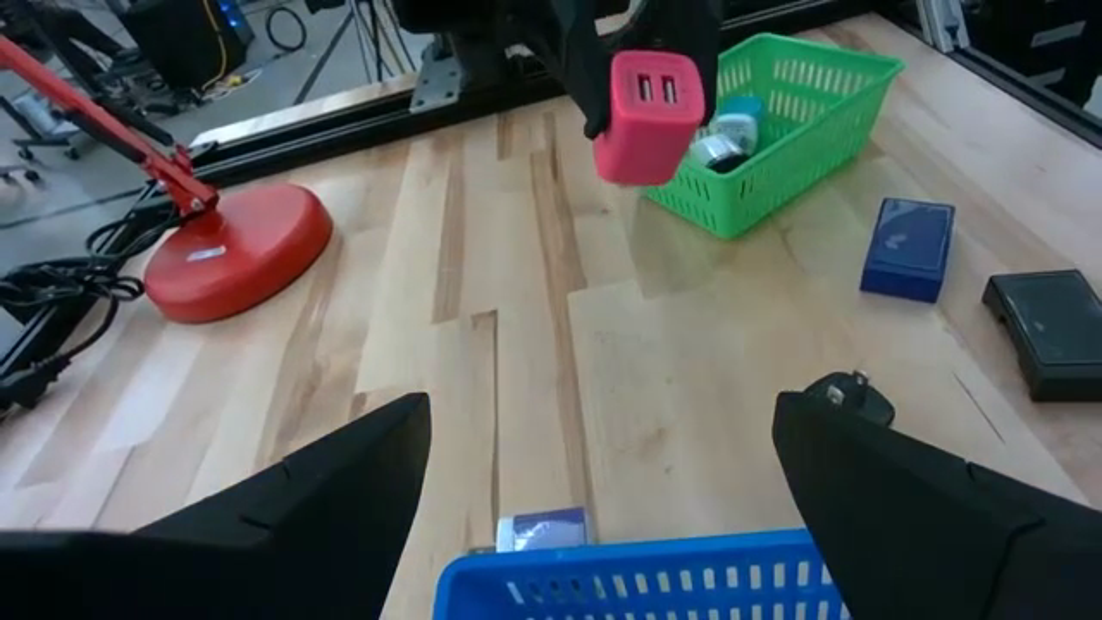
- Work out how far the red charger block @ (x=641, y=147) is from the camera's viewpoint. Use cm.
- 19.2 centimeters
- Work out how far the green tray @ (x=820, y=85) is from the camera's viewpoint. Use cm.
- 37.8 centimeters
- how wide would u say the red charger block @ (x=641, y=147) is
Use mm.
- 29 millimeters
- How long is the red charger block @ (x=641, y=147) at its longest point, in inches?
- 1.8 inches
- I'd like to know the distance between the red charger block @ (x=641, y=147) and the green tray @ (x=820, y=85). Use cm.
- 26.0 centimeters
